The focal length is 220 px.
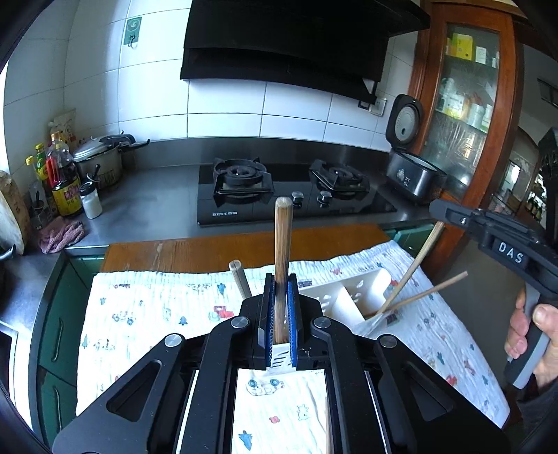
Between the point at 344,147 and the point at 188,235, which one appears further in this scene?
the point at 344,147

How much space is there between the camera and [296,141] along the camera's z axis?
966 millimetres

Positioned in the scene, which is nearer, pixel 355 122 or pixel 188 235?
pixel 188 235

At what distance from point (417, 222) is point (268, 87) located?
2.835 ft

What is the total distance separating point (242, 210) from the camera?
0.632m

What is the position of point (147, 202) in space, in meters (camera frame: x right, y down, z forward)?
(-0.438, -0.077, 0.602)

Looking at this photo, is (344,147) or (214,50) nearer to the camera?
(214,50)

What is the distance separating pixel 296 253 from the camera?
19.80 inches

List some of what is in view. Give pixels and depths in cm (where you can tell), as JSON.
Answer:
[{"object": "patterned cloth", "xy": [157, 307], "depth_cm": 32.0}, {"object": "white holder", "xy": [344, 291], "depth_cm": 26.7}, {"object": "wooden handle", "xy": [281, 251]}]

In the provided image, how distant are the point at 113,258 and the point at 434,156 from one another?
4.866ft

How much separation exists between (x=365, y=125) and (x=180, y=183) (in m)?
0.975

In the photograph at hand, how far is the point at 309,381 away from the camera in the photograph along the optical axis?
25.9cm

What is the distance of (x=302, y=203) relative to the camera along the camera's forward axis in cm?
71.8

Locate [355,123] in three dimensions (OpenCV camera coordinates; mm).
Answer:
(396, -546, 1011)

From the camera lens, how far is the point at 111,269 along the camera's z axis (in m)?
0.357

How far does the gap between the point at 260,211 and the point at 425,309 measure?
0.527 meters

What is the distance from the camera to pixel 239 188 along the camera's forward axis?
702mm

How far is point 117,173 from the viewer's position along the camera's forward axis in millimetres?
647
